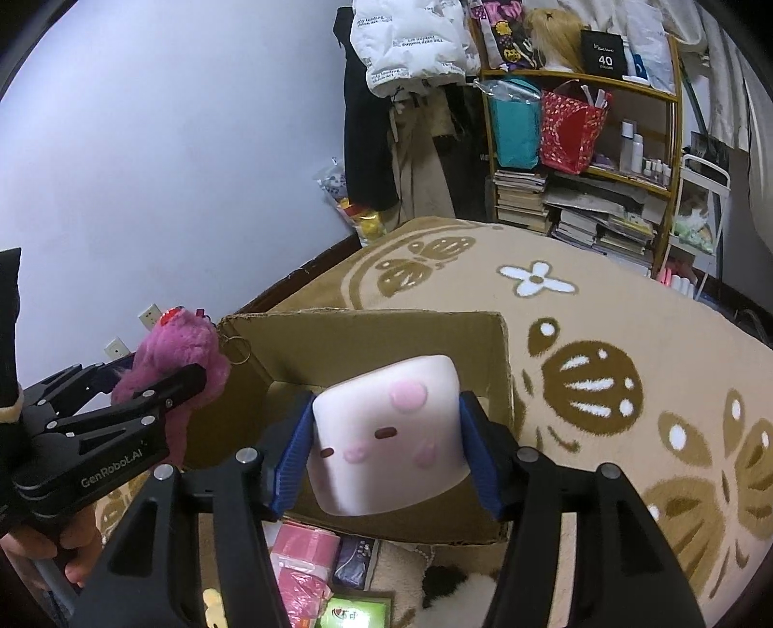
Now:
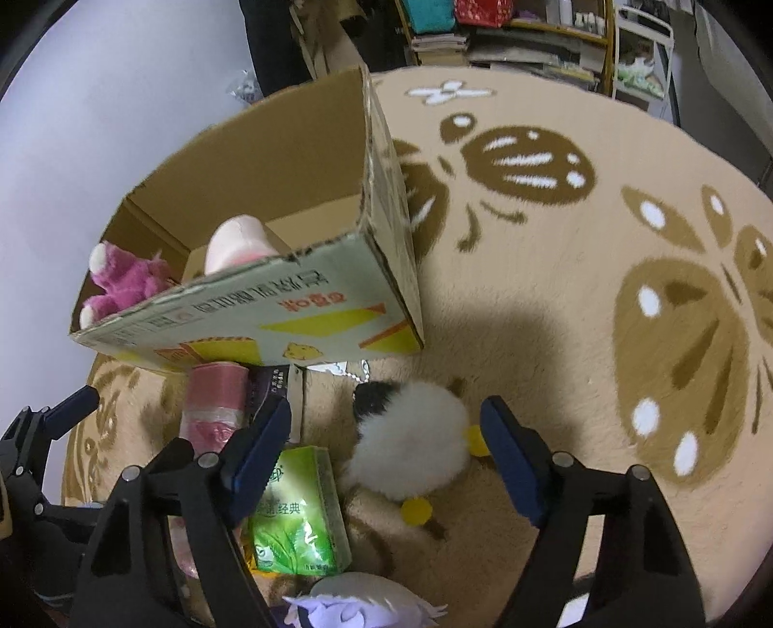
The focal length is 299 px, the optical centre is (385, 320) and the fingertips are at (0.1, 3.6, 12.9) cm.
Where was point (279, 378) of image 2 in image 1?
[364, 548]
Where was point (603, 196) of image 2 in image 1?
[643, 425]
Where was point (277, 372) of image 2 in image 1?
[363, 543]
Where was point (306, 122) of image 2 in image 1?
[435, 343]
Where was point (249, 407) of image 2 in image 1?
[335, 565]
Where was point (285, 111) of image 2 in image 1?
[421, 329]
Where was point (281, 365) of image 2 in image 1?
[368, 538]
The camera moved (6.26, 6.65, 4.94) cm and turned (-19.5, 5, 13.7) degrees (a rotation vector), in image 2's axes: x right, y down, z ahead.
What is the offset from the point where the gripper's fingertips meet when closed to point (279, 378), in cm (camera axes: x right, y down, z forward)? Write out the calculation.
In image 1: (364, 548)
Lens distortion: too large to triangulate
Depth by eye ≈ 16.5 cm
Right of the camera ≈ -6.3 cm
Down from the camera ≈ 3.4 cm
Offset = (right, down, depth) − fingertips = (-6.3, 3.4, 16.5) − (0.1, 3.6, 12.9) = (-6.4, -0.2, 3.6) cm
Between the fingers? no
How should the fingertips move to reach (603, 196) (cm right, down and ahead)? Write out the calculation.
In image 1: (643, 425)
Lens distortion: too large to triangulate
Depth by eye ≈ 17.2 cm
Right of the camera ≈ 17.0 cm
Down from the camera ≈ -9.7 cm
Offset = (right, down, depth) − fingertips = (17.0, -9.7, 17.2) − (0.1, 3.6, 12.9) = (16.9, -13.3, 4.3) cm
Between the fingers? no
